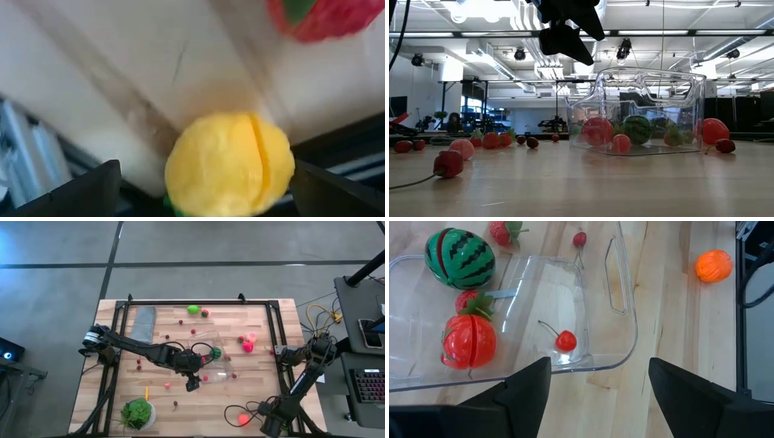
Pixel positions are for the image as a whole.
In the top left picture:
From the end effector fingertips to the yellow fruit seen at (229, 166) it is 1.3 centimetres.
